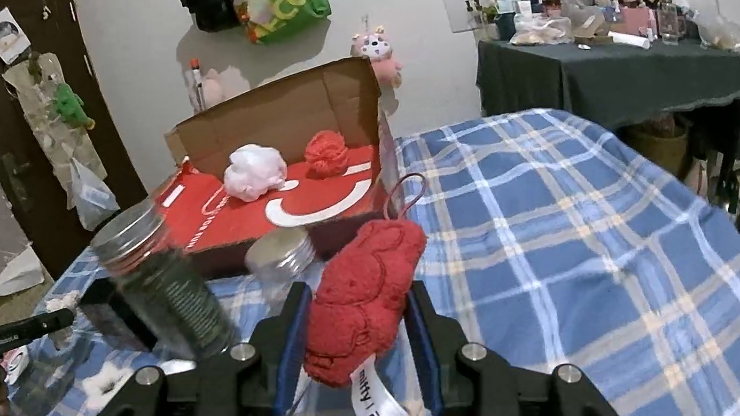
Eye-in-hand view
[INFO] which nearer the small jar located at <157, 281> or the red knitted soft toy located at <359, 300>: red knitted soft toy
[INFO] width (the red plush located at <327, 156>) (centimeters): 5.8
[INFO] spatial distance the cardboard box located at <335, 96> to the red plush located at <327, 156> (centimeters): 9.9
